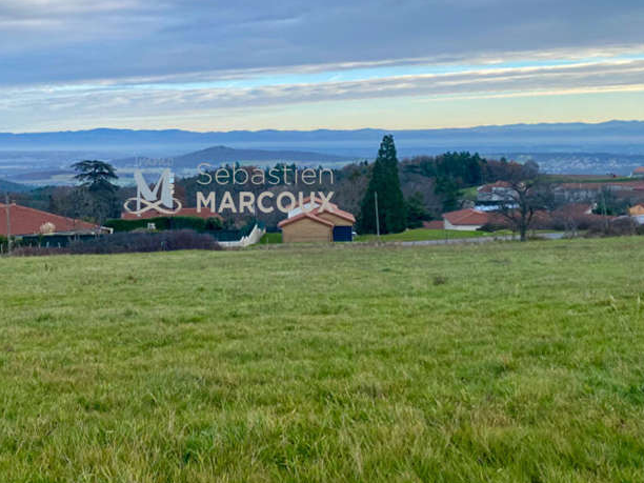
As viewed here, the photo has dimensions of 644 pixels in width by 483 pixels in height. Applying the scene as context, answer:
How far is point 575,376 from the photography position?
490cm

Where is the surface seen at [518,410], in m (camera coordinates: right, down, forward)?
(1.06, 0.92, 3.99)

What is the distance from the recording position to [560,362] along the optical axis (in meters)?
5.56

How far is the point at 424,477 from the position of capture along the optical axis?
114 inches

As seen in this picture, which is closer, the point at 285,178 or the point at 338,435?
the point at 338,435

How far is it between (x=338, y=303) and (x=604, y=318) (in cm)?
381

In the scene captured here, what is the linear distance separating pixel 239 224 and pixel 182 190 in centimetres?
859

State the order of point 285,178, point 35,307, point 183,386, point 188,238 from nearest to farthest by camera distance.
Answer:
point 183,386 < point 35,307 < point 188,238 < point 285,178

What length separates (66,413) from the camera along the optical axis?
4.04 m

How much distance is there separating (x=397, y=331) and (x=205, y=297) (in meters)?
5.34

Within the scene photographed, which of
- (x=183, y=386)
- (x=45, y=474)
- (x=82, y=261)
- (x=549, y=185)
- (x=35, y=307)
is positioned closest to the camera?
(x=45, y=474)

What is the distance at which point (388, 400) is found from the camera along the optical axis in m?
4.32

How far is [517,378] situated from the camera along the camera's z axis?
16.0 ft

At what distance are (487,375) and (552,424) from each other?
4.69 feet

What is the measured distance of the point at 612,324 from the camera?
24.1 ft

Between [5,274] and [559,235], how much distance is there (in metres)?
46.7

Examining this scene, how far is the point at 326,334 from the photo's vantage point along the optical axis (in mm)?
7342

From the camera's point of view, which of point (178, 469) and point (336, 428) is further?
point (336, 428)

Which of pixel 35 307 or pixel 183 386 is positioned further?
pixel 35 307

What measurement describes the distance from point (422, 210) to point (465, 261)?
5121cm

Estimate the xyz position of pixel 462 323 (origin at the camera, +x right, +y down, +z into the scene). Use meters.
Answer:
(1.53, 0.90, 7.91)

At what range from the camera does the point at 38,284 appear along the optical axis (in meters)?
15.2

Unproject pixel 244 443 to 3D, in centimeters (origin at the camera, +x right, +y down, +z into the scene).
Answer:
(-38, 97, 332)
